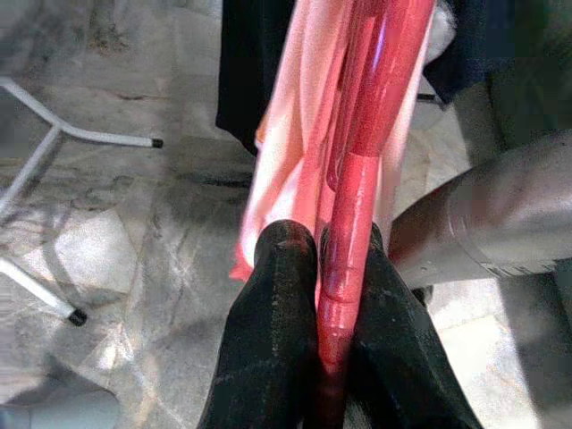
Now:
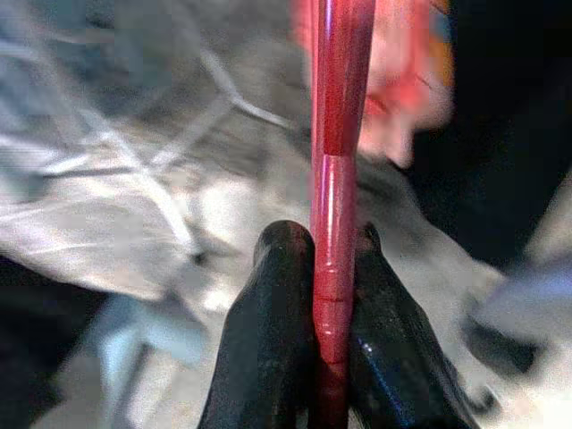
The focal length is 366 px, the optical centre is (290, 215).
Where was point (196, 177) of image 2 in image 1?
[38, 227]
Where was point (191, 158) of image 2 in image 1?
[24, 207]
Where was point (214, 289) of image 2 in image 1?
[106, 344]
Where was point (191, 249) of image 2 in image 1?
[64, 311]
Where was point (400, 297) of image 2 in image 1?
on the gripper
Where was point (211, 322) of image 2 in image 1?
[113, 381]
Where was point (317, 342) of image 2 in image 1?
on the gripper
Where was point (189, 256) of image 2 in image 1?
[65, 319]
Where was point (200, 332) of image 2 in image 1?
[105, 398]
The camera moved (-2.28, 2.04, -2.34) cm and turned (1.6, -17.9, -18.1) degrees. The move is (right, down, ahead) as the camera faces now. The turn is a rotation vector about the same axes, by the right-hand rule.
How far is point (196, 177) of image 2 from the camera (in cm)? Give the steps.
Match in image 1: (38, 227)
Lens distortion: small
Without the rotation = (38, 227) rotated by (-1.6, 17.9, 18.1) degrees = (185, 183)
Parallax in x = 185 − 196 = -11 px
Pixels from centre = 185 − 290 = -105 px
Depth = (focal length × move right − pixels from centre × move ahead) ÷ parallax = (366 × (-2.28) − (-105) × (-2.34)) ÷ (-11) = (-834.48 − 245.7) ÷ (-11) = -1080.18 ÷ (-11) = 98.2 cm
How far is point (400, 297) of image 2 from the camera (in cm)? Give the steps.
Match in image 1: it moves with the camera, so can't triangulate
Estimated depth ≈ 6.5 cm
